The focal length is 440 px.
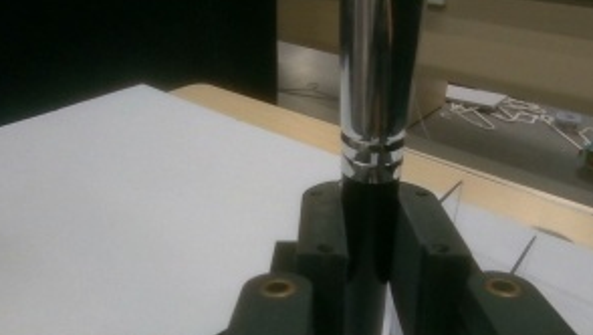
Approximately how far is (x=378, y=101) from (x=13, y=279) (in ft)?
1.069

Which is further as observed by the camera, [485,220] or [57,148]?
[57,148]

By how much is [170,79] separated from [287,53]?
6.353 ft

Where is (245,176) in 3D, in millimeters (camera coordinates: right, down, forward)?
(-47, 9, 414)

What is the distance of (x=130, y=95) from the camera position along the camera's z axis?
0.592 meters

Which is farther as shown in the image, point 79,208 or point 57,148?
point 57,148

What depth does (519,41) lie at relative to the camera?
4.531 feet

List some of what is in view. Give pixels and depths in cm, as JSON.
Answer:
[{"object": "chrome collar", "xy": [380, 57], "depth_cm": 5.9}, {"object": "black handle", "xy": [366, 249], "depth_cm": 8.6}]

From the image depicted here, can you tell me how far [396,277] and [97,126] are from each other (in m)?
0.498

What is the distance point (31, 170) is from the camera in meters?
0.431

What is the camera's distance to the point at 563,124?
2.066m

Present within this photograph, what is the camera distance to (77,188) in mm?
402

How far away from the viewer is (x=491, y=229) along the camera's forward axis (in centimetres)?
21.9

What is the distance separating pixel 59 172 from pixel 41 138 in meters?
0.090

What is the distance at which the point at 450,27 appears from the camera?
1504 millimetres

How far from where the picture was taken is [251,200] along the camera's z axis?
379 mm

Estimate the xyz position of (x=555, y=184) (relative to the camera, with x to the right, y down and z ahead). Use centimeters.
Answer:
(100.1, 6.5, 162.4)

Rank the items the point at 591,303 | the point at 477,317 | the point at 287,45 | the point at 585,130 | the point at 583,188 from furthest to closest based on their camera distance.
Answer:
the point at 287,45, the point at 585,130, the point at 583,188, the point at 591,303, the point at 477,317
